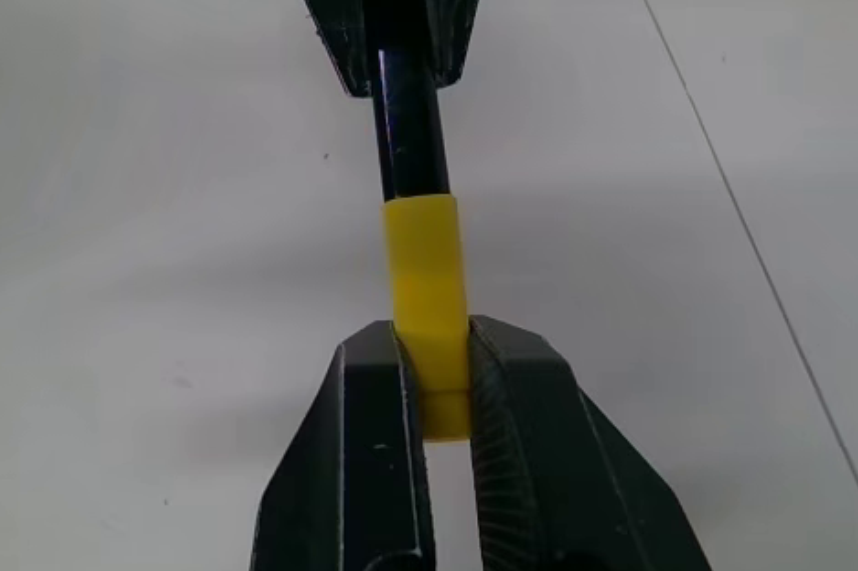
<question>How far back from the lens is the cap seen at (423, 310)?</question>
<answer>9.2 centimeters</answer>
<question>What does the cap seen at (423, 310) measure lengthwise?</question>
<answer>3.1 centimeters</answer>
